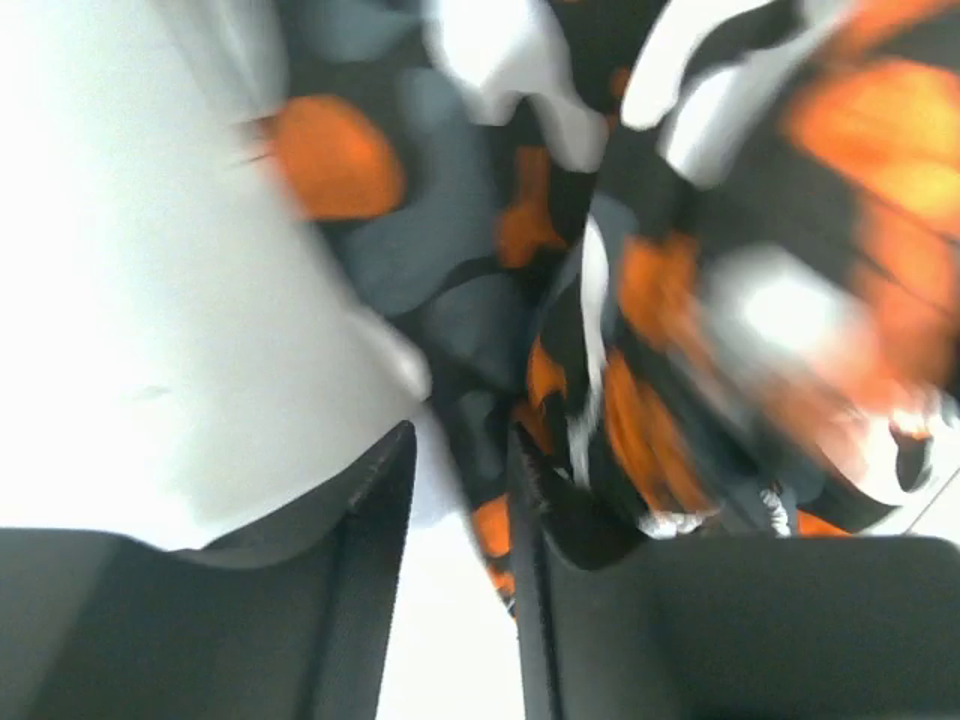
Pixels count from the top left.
[request] Please tell me the depth of the shorts seen at column 452, row 225 as seen from the camera.
a) 12 cm b) 7 cm c) 23 cm d) 4 cm
[reply] a)
